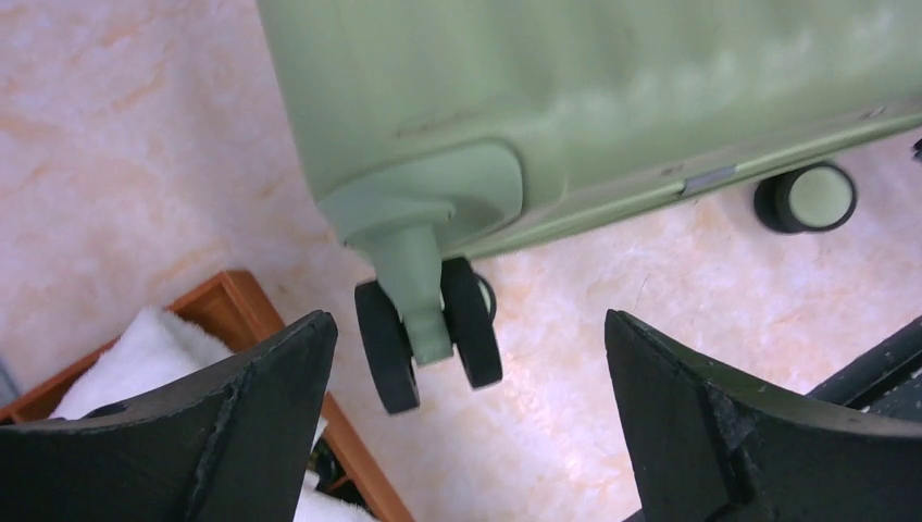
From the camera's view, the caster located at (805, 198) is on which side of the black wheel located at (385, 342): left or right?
right

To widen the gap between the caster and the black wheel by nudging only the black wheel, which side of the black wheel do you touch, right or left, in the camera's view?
right

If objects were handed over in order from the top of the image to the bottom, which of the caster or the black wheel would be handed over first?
the caster

